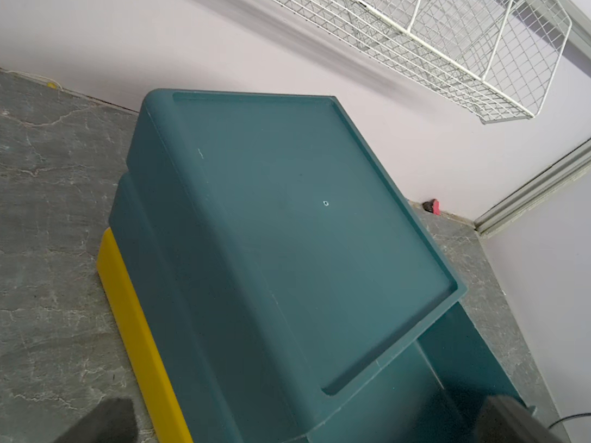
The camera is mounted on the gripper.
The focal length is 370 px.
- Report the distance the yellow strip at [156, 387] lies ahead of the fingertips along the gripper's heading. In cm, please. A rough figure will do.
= 14
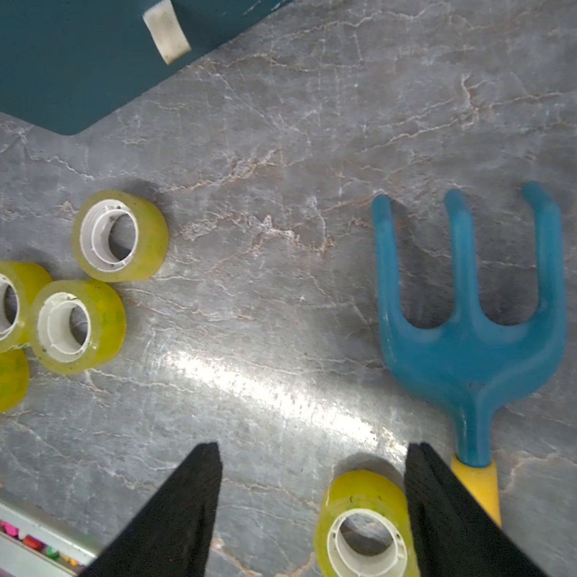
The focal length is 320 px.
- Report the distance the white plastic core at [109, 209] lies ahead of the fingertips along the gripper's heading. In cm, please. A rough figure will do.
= 11
